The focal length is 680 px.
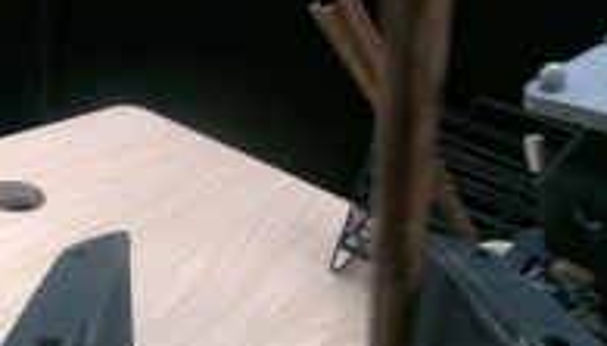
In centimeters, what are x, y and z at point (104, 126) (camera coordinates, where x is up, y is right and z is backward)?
(4.8, -20.3, -67.1)

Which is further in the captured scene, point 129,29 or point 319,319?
point 129,29

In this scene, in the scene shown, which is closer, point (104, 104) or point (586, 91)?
point (586, 91)

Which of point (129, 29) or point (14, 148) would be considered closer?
point (14, 148)

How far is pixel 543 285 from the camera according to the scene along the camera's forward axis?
0.587 feet

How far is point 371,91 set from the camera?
0.466 meters

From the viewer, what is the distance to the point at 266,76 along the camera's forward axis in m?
1.271

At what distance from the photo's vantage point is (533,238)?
7.68 inches

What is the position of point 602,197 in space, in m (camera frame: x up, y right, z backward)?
(-0.006, 0.062, -0.152)

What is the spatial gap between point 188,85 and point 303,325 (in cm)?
99.0

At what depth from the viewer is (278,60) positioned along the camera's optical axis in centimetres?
124.6

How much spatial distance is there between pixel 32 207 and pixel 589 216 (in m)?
0.435

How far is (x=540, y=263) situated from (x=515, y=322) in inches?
4.62

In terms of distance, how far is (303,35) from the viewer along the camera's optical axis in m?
1.206

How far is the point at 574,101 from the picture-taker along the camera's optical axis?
0.150 metres

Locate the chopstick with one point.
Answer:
(406, 163)

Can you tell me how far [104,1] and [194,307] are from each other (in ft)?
3.829

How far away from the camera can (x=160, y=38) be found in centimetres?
139.1
